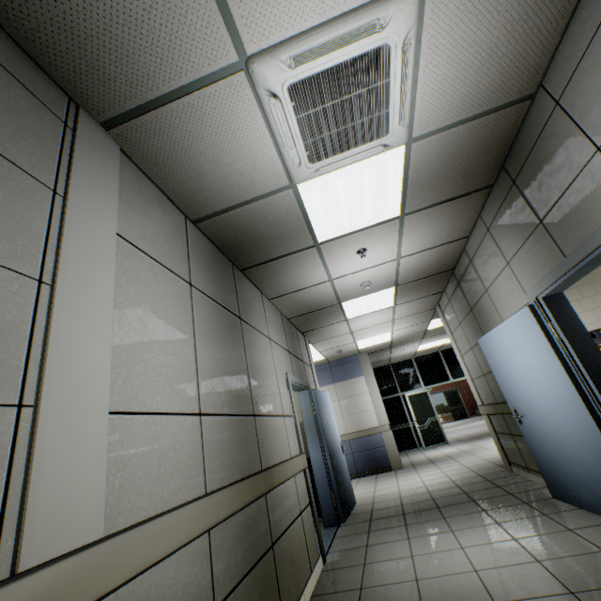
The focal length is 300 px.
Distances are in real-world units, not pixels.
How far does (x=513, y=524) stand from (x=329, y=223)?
3.81 metres

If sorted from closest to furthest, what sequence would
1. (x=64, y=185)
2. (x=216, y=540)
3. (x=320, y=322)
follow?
1. (x=64, y=185)
2. (x=216, y=540)
3. (x=320, y=322)

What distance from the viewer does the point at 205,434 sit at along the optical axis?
1.99 metres

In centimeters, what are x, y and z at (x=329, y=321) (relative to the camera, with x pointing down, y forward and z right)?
(43, 609, 58)

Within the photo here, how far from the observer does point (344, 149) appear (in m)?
2.33

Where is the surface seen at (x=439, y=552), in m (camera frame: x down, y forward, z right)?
(2.54, 3.02, 1.39)

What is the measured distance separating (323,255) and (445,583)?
331 cm

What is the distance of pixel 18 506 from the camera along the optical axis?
929mm

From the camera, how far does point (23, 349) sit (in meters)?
1.08

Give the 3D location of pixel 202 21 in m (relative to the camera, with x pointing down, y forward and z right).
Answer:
(-1.41, 1.51, -0.49)

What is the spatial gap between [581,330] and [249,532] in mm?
3411

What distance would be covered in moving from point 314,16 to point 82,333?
1958 mm

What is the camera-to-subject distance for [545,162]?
96.8 inches

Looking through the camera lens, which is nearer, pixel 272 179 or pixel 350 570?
pixel 272 179

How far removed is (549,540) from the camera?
9.04 feet

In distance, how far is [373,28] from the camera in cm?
165

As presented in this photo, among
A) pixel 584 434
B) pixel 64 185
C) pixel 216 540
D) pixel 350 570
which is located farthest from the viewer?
pixel 350 570

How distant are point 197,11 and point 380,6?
0.95 meters

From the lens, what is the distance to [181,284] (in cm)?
228

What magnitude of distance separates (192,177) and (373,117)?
4.63ft

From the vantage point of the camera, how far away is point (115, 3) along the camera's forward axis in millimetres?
1390

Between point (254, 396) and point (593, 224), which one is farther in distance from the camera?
point (254, 396)
